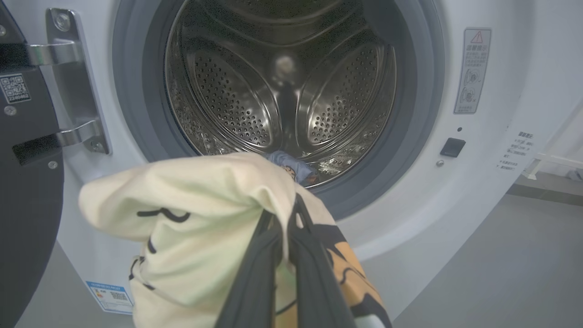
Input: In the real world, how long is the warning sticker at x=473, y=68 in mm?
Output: 83 mm
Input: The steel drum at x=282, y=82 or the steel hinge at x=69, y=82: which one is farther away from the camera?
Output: the steel drum
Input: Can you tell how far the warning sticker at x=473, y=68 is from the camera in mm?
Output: 208 mm
